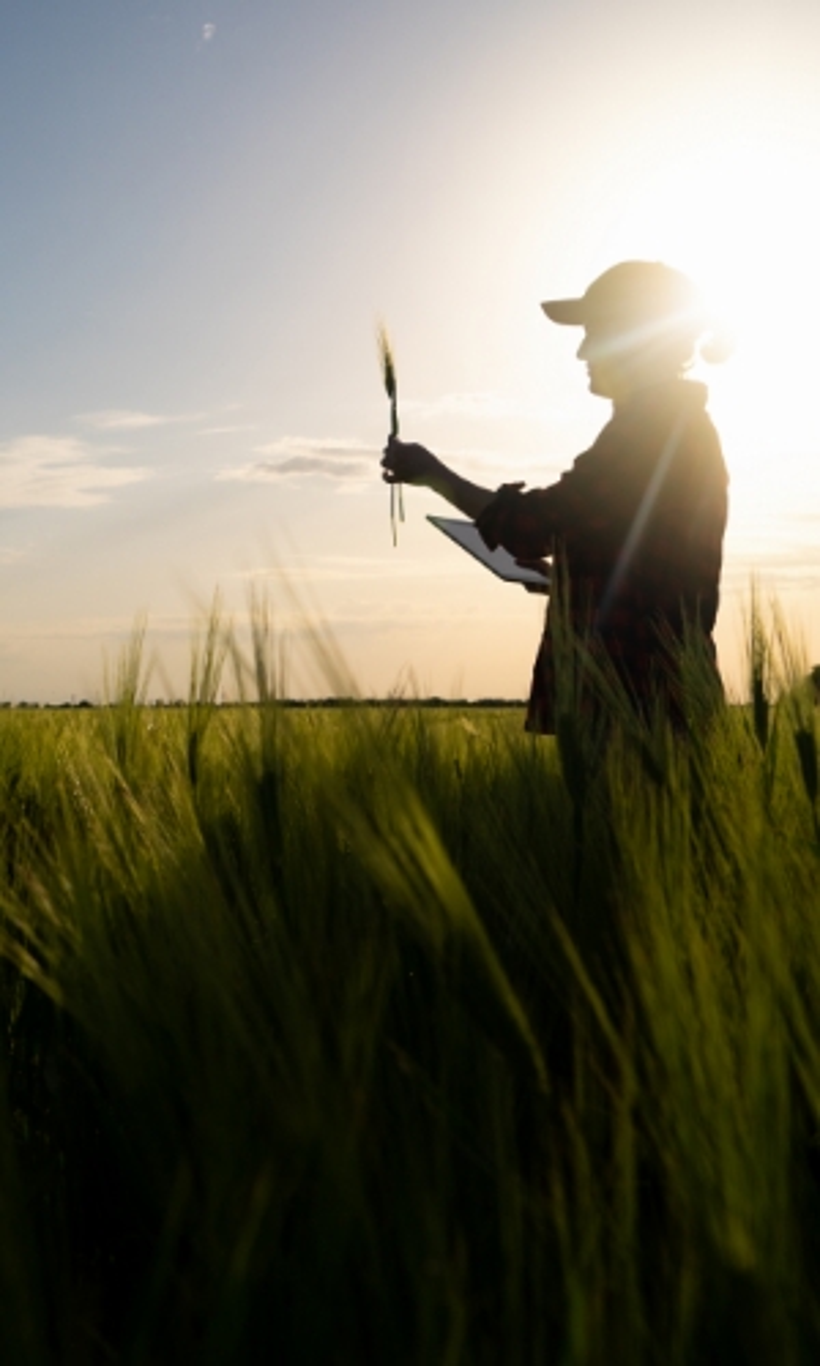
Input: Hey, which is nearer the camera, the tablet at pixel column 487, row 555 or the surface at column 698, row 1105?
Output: surface at column 698, row 1105
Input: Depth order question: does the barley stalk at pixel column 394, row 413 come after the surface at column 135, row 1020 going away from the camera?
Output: yes
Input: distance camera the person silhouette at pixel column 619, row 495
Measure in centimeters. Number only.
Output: 349.1
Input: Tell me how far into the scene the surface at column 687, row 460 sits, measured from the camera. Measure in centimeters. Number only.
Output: 352.3
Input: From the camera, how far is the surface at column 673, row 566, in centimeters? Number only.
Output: 353.7
